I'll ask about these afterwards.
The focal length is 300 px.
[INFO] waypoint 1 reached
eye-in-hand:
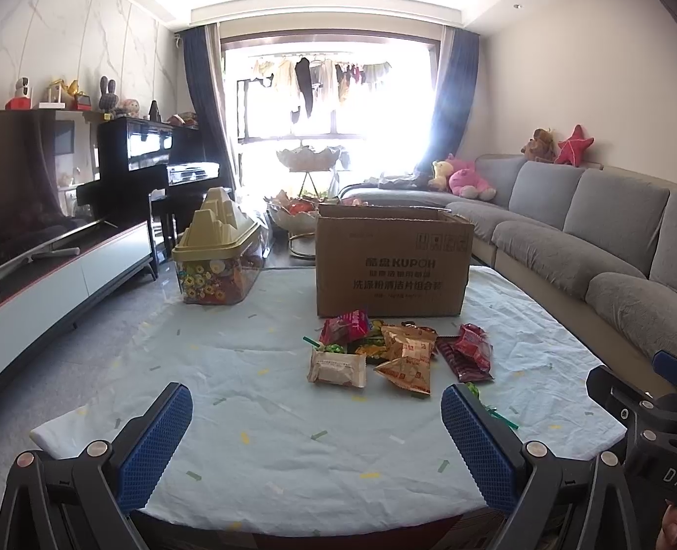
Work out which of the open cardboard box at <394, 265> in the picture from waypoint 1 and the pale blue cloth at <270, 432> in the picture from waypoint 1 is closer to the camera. the pale blue cloth
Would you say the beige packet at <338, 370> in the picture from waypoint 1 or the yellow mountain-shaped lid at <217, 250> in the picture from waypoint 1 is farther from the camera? the yellow mountain-shaped lid
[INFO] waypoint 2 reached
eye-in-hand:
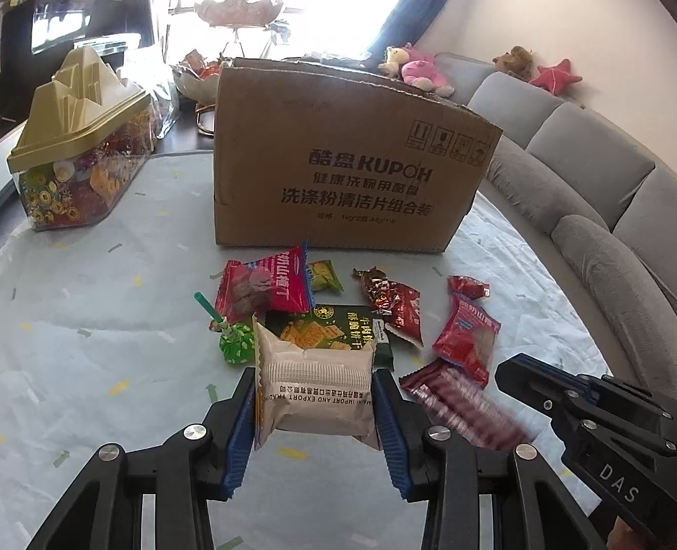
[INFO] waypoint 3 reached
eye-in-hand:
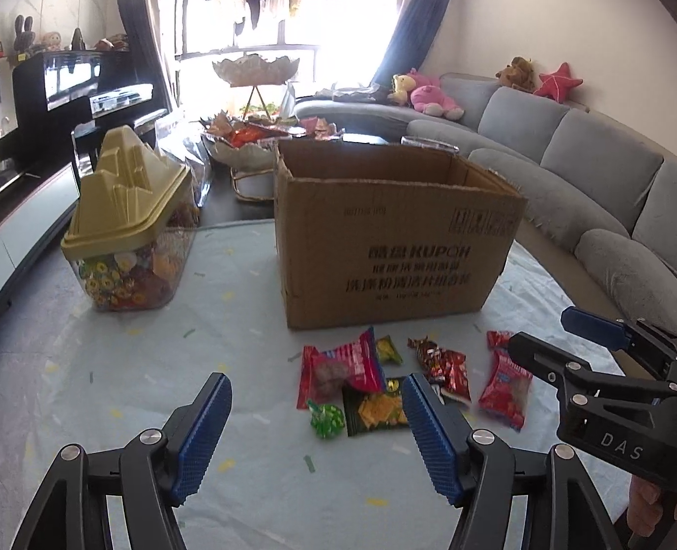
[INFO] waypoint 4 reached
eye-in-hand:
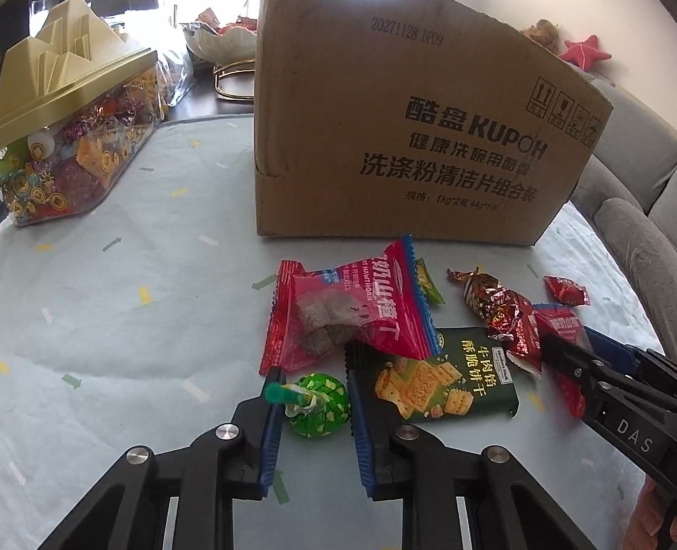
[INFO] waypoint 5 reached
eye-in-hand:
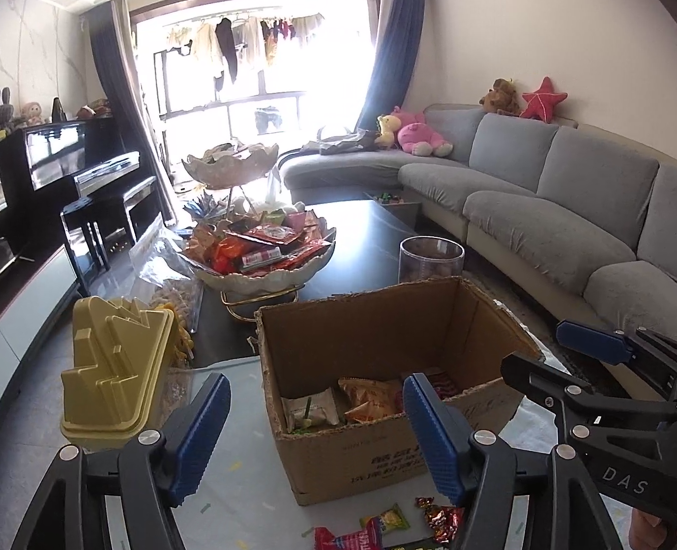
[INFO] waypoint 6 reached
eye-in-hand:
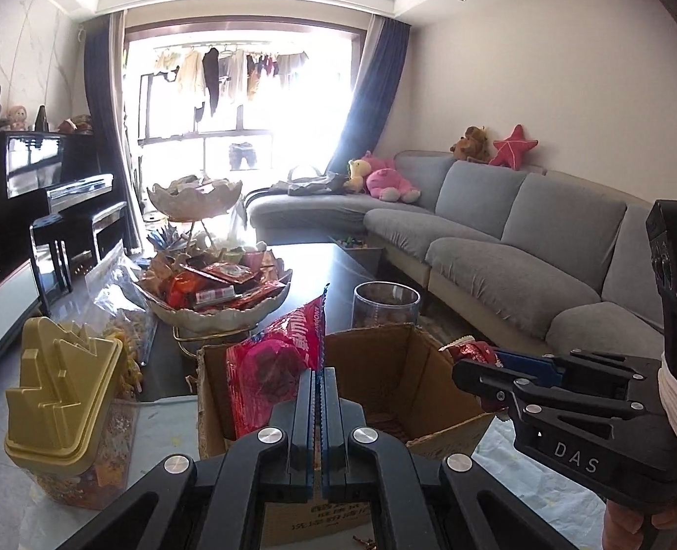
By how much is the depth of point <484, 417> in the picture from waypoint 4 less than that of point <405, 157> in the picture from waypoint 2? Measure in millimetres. 95 mm
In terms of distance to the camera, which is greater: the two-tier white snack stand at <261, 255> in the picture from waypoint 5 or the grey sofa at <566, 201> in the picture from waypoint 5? the grey sofa
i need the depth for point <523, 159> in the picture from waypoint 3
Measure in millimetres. about 1400 mm
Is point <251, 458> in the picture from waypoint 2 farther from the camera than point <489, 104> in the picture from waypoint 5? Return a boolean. false
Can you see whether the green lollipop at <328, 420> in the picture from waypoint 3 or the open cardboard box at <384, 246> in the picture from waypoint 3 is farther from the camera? the open cardboard box
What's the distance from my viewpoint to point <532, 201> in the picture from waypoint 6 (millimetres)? about 1399 mm
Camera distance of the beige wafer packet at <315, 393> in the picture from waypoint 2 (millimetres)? about 98 mm
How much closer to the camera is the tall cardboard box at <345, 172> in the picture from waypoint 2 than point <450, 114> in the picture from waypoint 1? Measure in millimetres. 2420 mm
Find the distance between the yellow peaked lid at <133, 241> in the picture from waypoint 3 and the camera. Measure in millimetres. about 237 mm
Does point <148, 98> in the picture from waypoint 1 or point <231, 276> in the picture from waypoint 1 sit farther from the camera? point <148, 98> in the picture from waypoint 1
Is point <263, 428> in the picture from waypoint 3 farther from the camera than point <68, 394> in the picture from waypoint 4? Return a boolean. true
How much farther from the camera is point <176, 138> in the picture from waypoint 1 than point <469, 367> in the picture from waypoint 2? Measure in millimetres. 1966 mm
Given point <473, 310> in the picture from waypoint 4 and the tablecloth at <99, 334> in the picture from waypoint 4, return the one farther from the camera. point <473, 310> in the picture from waypoint 4
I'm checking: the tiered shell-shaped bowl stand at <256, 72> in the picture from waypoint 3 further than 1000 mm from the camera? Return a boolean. false
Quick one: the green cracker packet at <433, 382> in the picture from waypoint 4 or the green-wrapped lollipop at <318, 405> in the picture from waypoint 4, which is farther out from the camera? the green cracker packet
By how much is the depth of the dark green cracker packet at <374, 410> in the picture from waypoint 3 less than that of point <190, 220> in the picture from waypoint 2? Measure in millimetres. 48 mm
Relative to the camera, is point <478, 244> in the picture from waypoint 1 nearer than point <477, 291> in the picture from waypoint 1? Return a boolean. false
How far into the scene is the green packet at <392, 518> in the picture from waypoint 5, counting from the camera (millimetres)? about 212 mm
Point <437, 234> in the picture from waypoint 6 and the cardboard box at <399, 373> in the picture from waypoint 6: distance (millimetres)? about 1188 mm
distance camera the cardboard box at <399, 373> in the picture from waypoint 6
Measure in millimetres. about 350 mm
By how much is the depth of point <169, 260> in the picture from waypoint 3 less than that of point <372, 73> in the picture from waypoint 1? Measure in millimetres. 2775 mm
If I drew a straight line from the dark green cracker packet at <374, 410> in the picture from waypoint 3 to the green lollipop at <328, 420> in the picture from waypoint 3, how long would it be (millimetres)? about 42 mm
